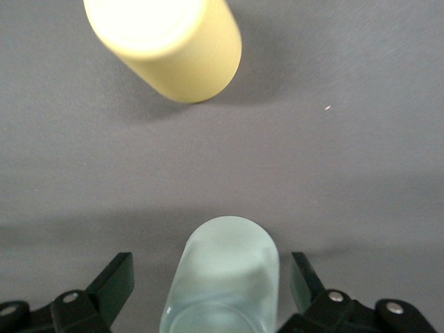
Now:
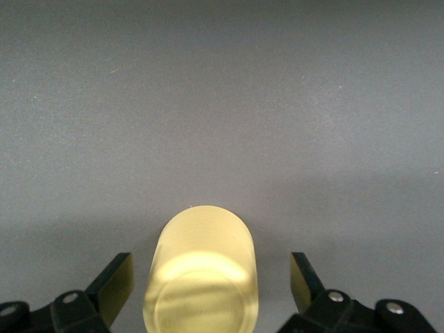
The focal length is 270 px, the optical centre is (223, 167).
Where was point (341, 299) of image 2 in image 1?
on the gripper
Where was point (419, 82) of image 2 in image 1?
out of view
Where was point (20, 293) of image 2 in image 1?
[14, 90]
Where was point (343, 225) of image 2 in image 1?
[347, 12]
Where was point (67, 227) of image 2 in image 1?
[51, 22]
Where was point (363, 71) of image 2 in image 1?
out of view
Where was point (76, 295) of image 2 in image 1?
on the gripper
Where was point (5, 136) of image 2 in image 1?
out of view
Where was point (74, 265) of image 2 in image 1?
[59, 62]
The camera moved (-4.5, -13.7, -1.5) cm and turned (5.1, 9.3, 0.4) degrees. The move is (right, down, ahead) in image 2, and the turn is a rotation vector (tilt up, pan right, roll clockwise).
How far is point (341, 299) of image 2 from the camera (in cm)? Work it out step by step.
Same point in image 1: it moves with the camera, so can't triangulate
Depth by eye ≈ 10.1 cm
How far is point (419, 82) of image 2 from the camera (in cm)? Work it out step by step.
Same point in image 1: out of view, so can't triangulate
Depth by eye ≈ 21.9 cm
